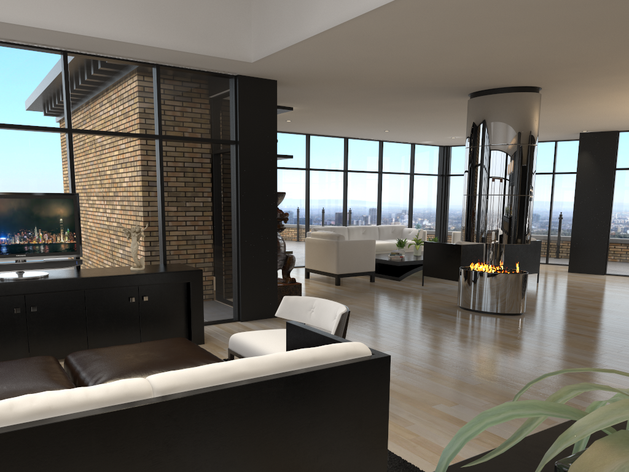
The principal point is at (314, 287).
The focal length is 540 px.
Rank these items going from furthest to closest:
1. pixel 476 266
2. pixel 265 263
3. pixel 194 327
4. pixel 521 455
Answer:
pixel 476 266
pixel 265 263
pixel 194 327
pixel 521 455

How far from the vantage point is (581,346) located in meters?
5.38

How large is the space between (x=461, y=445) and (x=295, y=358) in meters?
1.75

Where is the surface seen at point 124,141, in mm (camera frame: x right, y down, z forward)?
(-1892, -1462, 5396)

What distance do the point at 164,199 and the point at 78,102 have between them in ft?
3.93

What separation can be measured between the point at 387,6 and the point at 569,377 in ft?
10.4

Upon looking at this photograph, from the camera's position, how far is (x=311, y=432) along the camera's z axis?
217cm

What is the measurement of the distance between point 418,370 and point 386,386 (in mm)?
2291

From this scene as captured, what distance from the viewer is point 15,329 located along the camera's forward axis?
446cm

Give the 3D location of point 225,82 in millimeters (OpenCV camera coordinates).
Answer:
(-965, -2231, 5894)

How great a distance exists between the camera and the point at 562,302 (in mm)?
7690

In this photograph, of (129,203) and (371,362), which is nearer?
(371,362)

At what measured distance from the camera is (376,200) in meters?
12.4

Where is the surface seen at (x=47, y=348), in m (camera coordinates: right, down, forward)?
(-2.27, 0.52, 4.62)

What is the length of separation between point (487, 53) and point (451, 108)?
3.02m

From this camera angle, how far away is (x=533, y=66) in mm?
5401

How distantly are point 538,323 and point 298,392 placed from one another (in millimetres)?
5029

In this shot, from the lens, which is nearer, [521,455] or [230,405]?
[521,455]

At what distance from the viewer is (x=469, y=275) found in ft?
22.9

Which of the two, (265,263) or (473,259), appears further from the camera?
(473,259)

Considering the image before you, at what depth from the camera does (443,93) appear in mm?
6805

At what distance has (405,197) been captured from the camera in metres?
12.9

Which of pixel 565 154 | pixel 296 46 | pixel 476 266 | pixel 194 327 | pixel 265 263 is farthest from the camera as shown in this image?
pixel 565 154
